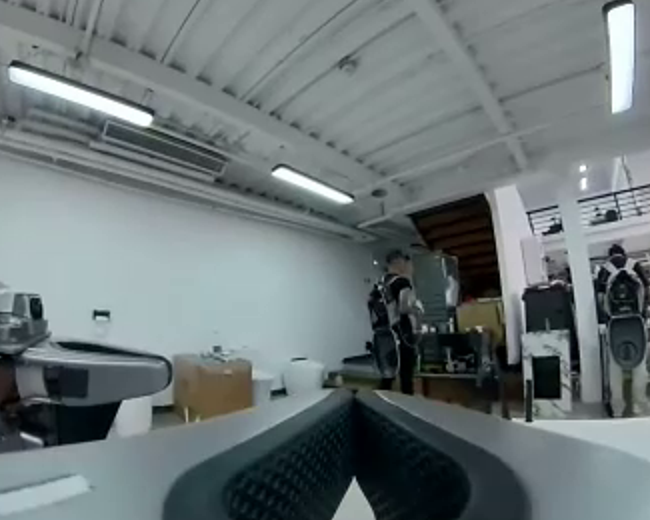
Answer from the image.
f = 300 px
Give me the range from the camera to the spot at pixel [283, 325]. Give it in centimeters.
about 420.3 centimeters
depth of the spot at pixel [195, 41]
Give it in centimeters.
about 168.9 centimeters
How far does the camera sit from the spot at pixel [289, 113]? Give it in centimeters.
about 249.9 centimeters
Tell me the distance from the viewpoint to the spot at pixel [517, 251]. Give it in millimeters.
about 3792 millimeters
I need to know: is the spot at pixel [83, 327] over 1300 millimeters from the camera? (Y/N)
Y
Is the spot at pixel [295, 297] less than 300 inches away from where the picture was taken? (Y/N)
Y
